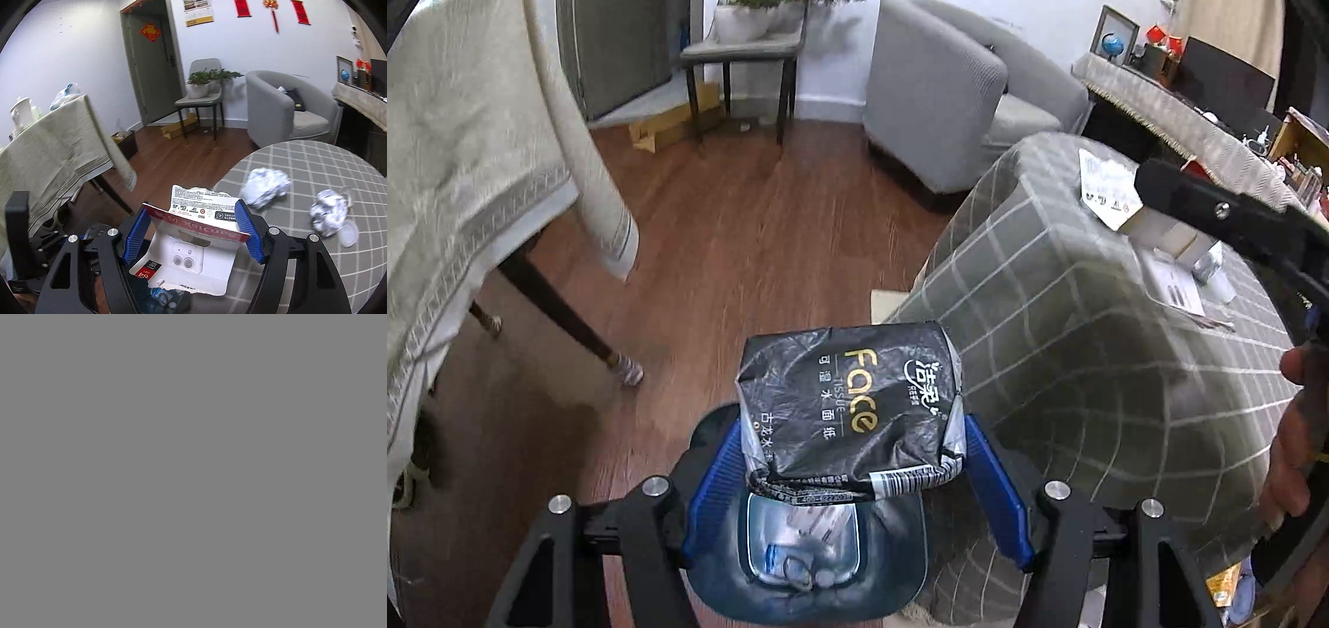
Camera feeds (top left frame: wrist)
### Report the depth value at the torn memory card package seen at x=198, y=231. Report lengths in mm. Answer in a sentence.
The distance between the lens and the torn memory card package seen at x=198, y=231 is 101mm.

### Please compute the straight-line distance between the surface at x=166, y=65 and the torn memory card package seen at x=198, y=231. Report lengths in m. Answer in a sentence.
A string stretched from the surface at x=166, y=65 to the torn memory card package seen at x=198, y=231 would measure 2.752m.

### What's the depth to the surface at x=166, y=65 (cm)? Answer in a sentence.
Seen from the camera, the surface at x=166, y=65 lies at a depth of 216.8cm.

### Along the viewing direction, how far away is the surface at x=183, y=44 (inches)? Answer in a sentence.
In this image, the depth of the surface at x=183, y=44 is roughly 50.8in.

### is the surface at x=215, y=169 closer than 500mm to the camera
No

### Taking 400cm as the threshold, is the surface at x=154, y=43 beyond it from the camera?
No

